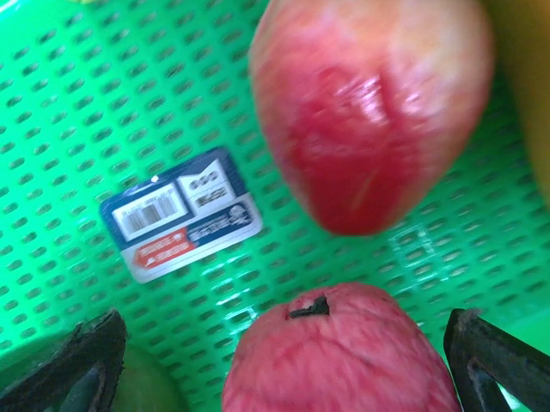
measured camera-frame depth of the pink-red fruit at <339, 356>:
3 in
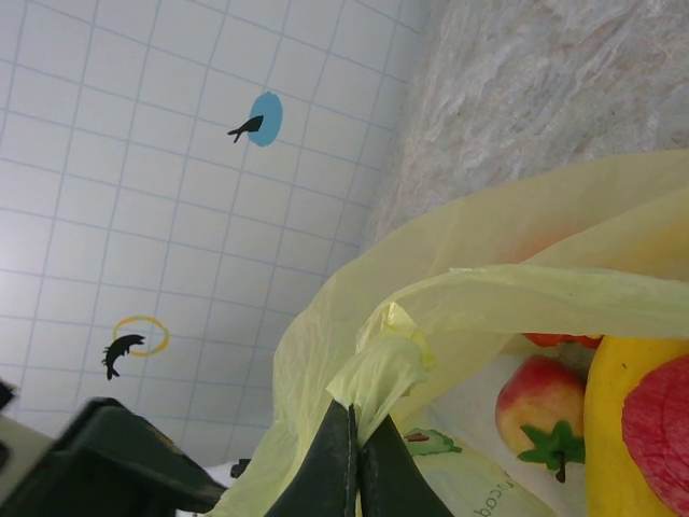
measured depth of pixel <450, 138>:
19 in
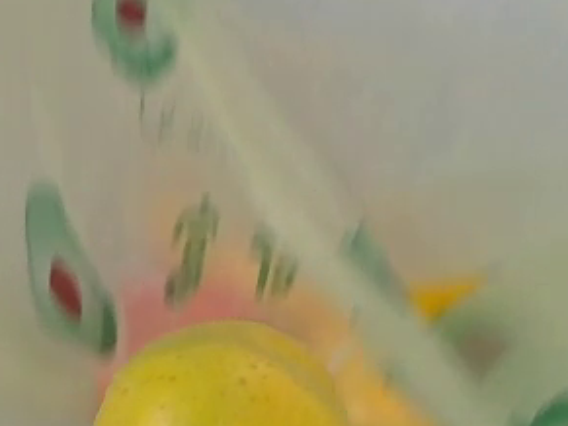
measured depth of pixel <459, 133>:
18 in
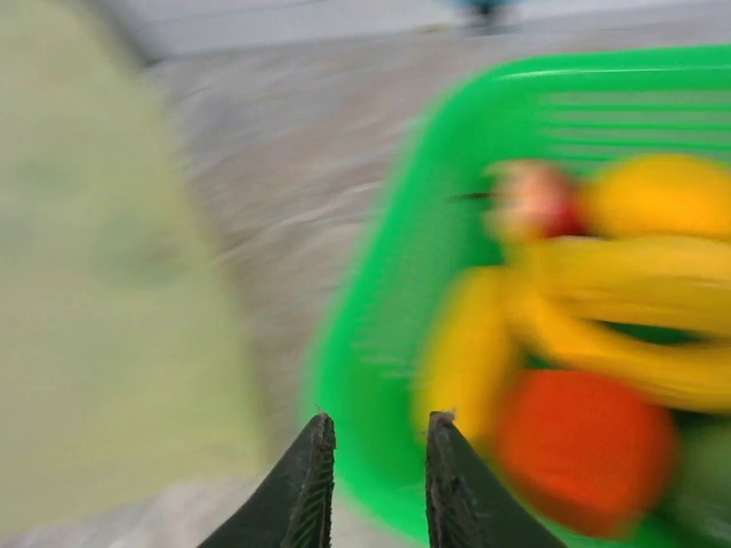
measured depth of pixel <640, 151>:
10 in
